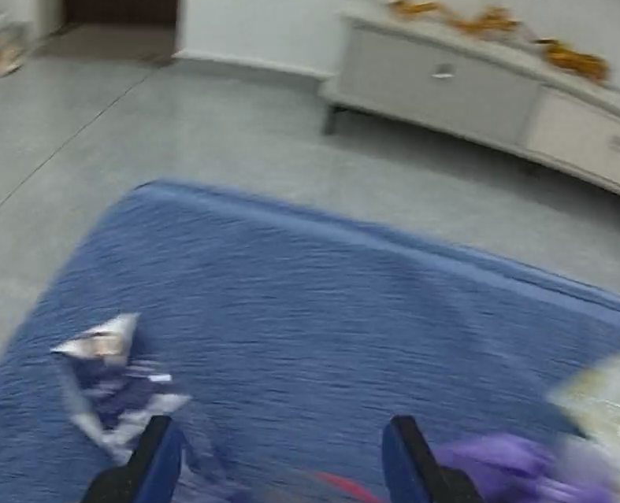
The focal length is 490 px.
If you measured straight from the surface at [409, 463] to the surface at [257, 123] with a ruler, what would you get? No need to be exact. Approx. 152 centimetres.
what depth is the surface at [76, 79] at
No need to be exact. Approx. 167 centimetres.
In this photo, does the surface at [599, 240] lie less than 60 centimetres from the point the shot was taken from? No.
